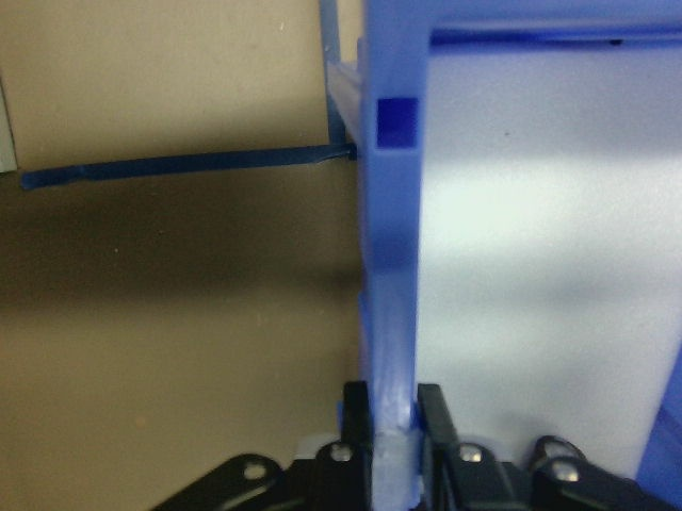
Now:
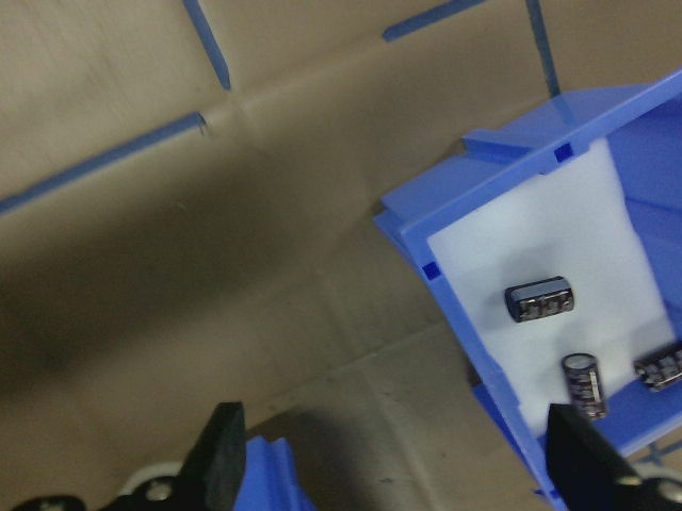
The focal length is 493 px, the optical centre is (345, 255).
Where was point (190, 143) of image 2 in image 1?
out of view
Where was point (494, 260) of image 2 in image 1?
out of view
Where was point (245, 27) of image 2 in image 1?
out of view
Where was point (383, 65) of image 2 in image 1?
out of view
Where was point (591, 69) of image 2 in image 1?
out of view
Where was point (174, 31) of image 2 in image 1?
out of view
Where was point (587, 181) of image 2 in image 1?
out of view
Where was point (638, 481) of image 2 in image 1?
on the gripper
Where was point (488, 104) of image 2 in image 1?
out of view
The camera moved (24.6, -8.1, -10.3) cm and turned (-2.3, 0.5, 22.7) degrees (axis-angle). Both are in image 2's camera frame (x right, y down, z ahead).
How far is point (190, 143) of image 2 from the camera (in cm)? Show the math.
Same point in image 1: out of view, so can't triangulate
Estimated depth ≈ 30.4 cm
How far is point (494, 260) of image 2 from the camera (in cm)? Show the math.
Same point in image 1: out of view, so can't triangulate
Estimated depth ≈ 36.0 cm
